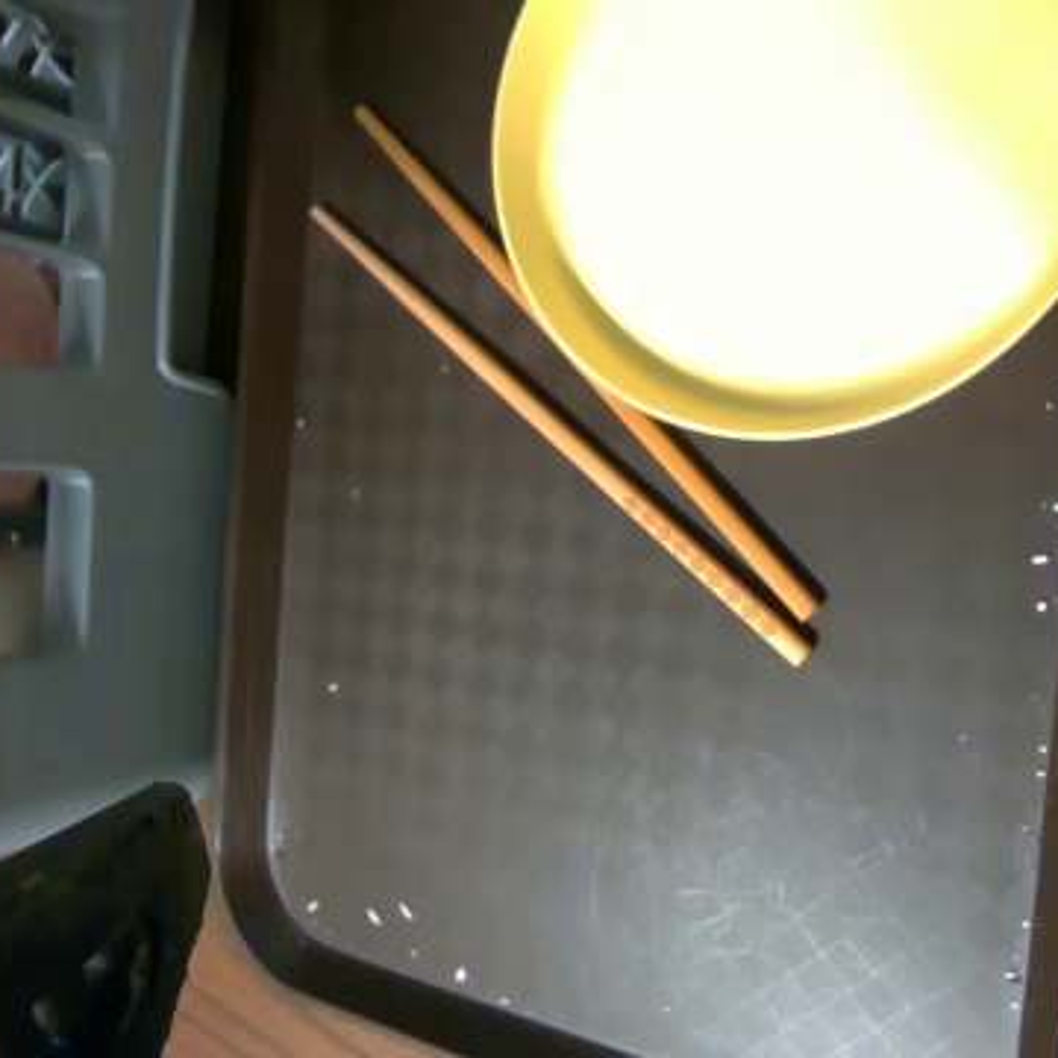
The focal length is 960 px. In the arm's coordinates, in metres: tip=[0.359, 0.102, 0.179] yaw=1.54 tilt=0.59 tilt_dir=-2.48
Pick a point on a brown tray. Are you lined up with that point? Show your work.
Brown tray: pixel (692, 836)
Where the gripper would land: (927, 659)
Error right in the image ≈ -0.071 m
Error up in the image ≈ -0.058 m
Image right, in the arm's axes = (cos(yaw), sin(yaw)) = (cos(1.54), sin(1.54)) = (0.031, 1.000)
Image up, in the arm's axes = (-sin(yaw), cos(yaw)) = (-1.000, 0.031)
Move = error right · image right + error up · image up = -0.071 · (0.031, 1.000) + (-0.058) · (-1.000, 0.031) = (0.056, -0.073) m
Goal = tip + move = (0.359, 0.102) + (0.056, -0.073) = (0.415, 0.029) m
Distance to move = √(0.056² + (-0.073)²) = 0.092 m
Lined up (within 0.02 m)? 0.092 ≥ 0.02, so no
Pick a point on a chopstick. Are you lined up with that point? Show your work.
Chopstick: pixel (765, 618)
Where the gripper would land: (927, 659)
Error right in the image ≈ -0.046 m
Error up in the image ≈ 0.011 m
Image right, in the arm's axes = (cos(yaw), sin(yaw)) = (cos(1.54), sin(1.54)) = (0.031, 1.000)
Image up, in the arm's axes = (-sin(yaw), cos(yaw)) = (-1.000, 0.031)
Move = error right · image right + error up · image up = -0.046 · (0.031, 1.000) + 0.011 · (-1.000, 0.031) = (-0.012, -0.046) m
Goal = tip + move = (0.359, 0.102) + (-0.012, -0.046) = (0.347, 0.056) m
Distance to move = √((-0.012)² + (-0.046)²) = 0.048 m
Lined up (within 0.02 m)? 0.048 ≥ 0.02, so no
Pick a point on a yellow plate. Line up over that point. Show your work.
Yellow plate: pixel (809, 177)
Where the gripper would land: (927, 659)
Error right in the image ≈ -0.032 m
Error up in the image ≈ 0.139 m
Image right, in the arm's axes = (cos(yaw), sin(yaw)) = (cos(1.54), sin(1.54)) = (0.031, 1.000)
Image up, in the arm's axes = (-sin(yaw), cos(yaw)) = (-1.000, 0.031)
Move = error right · image right + error up · image up = -0.032 · (0.031, 1.000) + 0.139 · (-1.000, 0.031) = (-0.140, -0.028) m
Goal = tip + move = (0.359, 0.102) + (-0.140, -0.028) = (0.219, 0.074) m
Distance to move = √((-0.140)² + (-0.028)²) = 0.143 m
Already lined up (within 0.02 m)? 0.143 ≥ 0.02, so no
